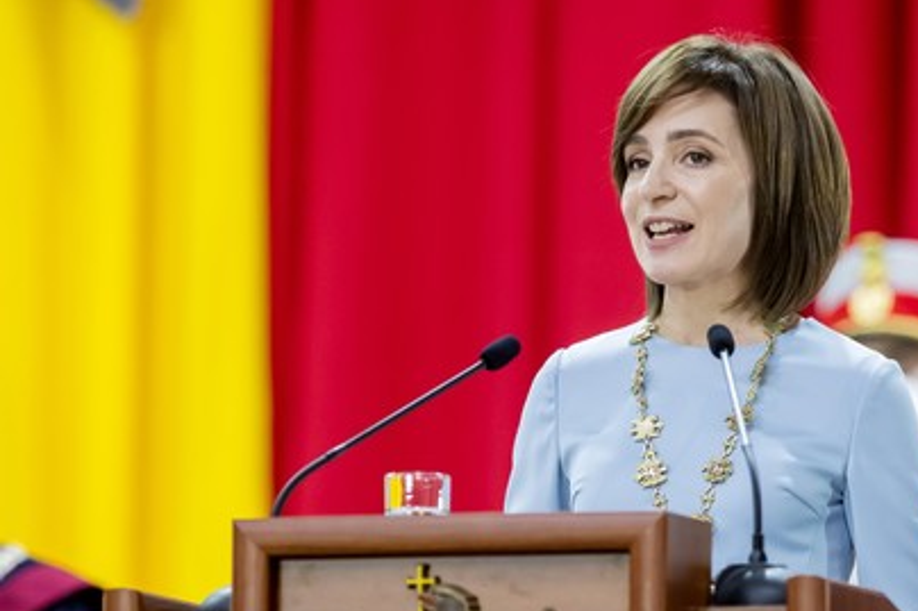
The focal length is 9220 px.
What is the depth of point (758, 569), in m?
10.104
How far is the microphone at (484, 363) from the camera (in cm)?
1056.2
